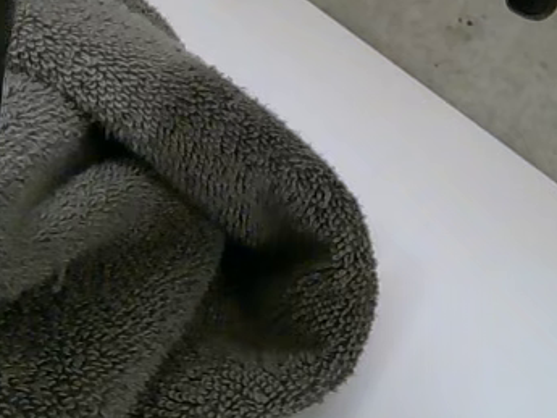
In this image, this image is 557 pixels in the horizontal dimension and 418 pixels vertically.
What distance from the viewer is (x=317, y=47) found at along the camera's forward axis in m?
0.589

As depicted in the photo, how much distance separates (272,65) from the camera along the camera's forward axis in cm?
51.2

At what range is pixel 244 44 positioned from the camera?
1.695 feet

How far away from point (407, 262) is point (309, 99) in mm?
159

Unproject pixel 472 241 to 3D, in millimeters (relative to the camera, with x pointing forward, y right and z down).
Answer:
(469, 142, 23)

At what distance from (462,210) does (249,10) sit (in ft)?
0.864

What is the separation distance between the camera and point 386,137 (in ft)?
1.701

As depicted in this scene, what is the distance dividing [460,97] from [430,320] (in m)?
0.320

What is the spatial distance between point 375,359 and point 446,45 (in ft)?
1.269

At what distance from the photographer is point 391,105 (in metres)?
0.572

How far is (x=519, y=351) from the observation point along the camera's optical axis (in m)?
0.407

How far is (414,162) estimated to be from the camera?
1.677 feet

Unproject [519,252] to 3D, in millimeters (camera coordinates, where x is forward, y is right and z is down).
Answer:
(488, 184, 33)

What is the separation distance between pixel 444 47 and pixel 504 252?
0.247m

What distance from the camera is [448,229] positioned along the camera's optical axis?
1.521 feet

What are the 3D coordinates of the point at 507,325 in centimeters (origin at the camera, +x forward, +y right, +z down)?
(42.0, 14.9, 7.5)

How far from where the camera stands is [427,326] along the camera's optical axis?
38.5 cm

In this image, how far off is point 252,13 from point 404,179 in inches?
8.64
